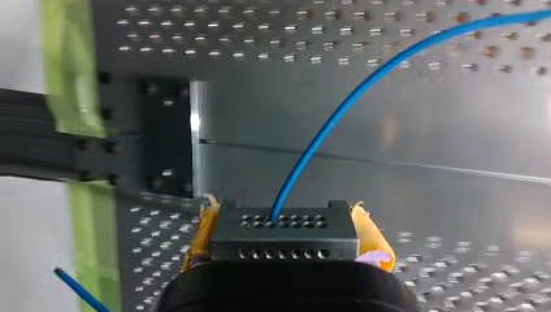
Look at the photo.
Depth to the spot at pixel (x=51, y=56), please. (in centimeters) Approx. 33.8 cm
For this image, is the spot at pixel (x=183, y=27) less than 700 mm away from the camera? Yep
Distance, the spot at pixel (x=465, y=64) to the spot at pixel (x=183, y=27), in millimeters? Approx. 204 mm
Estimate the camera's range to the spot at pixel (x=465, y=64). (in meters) Approx. 0.255 m
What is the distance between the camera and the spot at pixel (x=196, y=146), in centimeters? Approx. 32.2 cm
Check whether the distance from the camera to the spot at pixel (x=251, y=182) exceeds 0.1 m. Yep
